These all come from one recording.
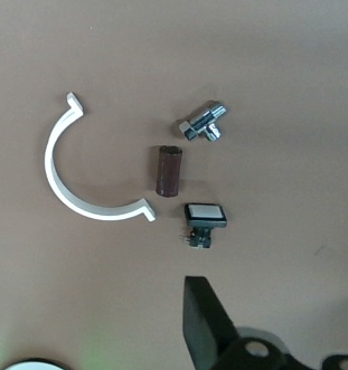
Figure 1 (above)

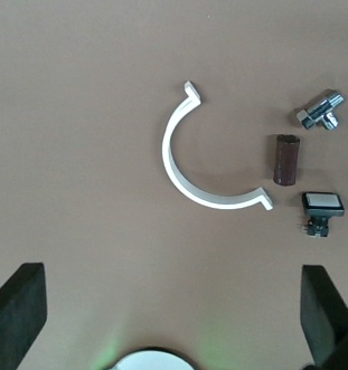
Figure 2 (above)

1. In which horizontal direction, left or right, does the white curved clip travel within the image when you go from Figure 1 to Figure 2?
Right.
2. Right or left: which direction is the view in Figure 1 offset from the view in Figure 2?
Right.
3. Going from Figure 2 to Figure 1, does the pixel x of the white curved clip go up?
No.
